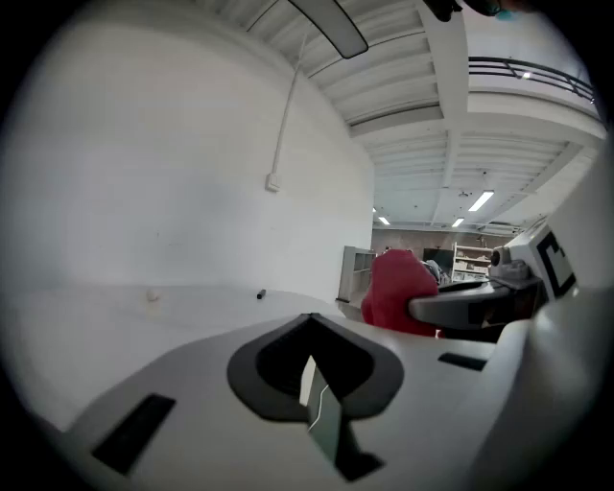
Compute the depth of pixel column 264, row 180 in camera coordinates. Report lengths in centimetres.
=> 75.2 cm
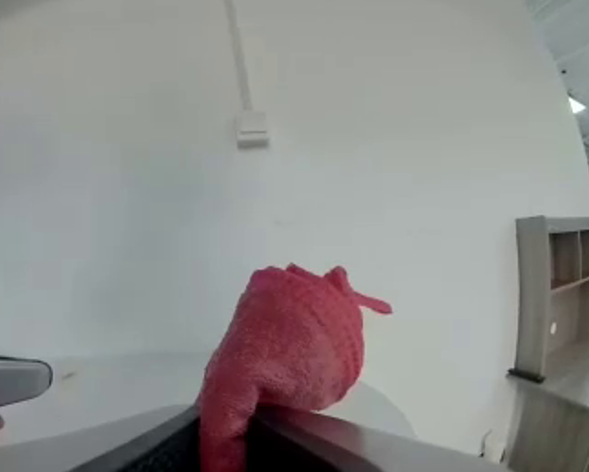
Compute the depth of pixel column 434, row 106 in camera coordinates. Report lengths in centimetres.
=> 89.4 cm
